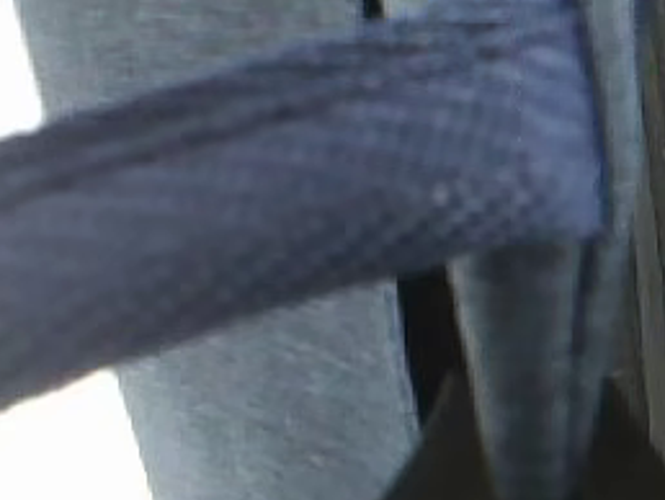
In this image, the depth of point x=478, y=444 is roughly 0.103 metres.
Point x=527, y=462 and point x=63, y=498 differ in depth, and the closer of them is point x=527, y=462.
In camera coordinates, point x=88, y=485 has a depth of 0.311 metres.
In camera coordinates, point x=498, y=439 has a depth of 0.104 metres.
